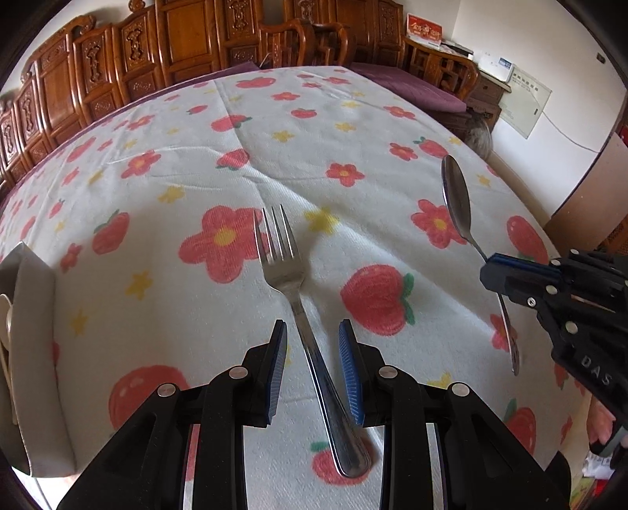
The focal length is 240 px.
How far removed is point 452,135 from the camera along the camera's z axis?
0.30m

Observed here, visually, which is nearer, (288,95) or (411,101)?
(288,95)

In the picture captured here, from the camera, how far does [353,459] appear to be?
101 mm

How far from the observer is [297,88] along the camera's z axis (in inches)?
13.41

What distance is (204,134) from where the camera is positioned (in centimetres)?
24.5

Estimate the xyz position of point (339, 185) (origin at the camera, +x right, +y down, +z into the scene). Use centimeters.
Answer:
(2.3, -7.2, 20.4)

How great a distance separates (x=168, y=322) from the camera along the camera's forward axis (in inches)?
5.26

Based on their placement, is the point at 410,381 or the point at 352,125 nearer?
the point at 410,381

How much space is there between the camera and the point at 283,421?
112 millimetres

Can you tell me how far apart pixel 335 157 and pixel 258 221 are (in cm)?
11.2

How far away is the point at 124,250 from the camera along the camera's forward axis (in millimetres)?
157

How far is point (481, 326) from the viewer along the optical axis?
0.14m

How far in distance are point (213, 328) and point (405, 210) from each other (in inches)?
6.92

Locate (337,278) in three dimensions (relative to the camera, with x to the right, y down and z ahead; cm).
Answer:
(1.6, 0.8, 15.8)

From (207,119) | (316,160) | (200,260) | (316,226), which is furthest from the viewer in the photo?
(207,119)

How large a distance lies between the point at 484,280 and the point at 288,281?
0.13 metres

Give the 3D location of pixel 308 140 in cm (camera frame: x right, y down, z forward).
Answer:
(-0.5, -14.0, 24.1)

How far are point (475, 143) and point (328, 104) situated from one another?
1.44 meters

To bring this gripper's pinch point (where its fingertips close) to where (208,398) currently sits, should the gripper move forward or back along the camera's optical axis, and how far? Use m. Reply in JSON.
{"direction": "back", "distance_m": 0.068}

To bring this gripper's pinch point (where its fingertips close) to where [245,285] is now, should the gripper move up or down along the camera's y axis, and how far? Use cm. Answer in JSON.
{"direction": "up", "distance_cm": 2.3}

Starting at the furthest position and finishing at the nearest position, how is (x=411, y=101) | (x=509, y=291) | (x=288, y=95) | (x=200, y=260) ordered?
(x=411, y=101), (x=288, y=95), (x=200, y=260), (x=509, y=291)

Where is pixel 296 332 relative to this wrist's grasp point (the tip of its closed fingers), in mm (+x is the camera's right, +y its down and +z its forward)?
(-10, 4, 8)

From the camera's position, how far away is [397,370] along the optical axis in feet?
0.26

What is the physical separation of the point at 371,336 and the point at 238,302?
0.279 feet

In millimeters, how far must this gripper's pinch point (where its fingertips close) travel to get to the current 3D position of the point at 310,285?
33

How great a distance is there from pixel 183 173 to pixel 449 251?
260 millimetres
